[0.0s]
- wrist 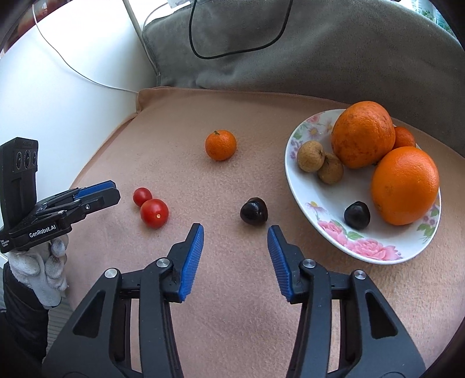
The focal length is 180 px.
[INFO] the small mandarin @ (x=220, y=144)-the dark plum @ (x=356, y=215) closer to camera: The dark plum.
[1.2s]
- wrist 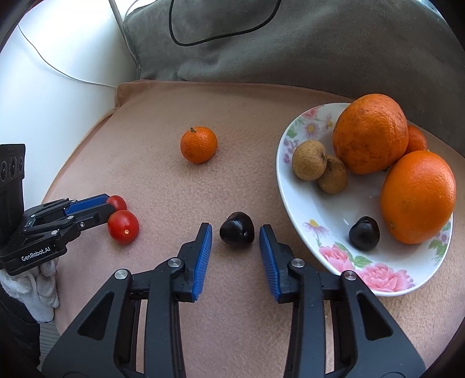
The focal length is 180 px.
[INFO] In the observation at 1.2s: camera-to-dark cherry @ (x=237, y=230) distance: 0.113 metres.
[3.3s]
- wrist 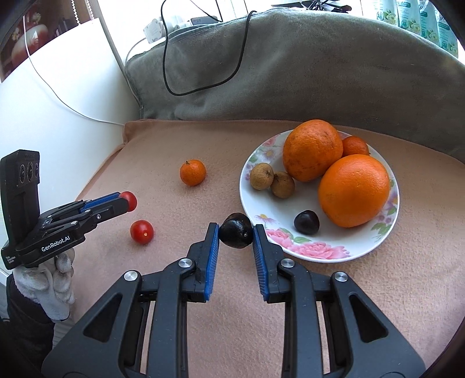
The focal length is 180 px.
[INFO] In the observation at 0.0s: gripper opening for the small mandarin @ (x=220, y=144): 0.037 metres.
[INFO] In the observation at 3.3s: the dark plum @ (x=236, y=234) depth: 0.110 metres.
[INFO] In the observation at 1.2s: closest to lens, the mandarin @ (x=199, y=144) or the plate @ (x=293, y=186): The plate.
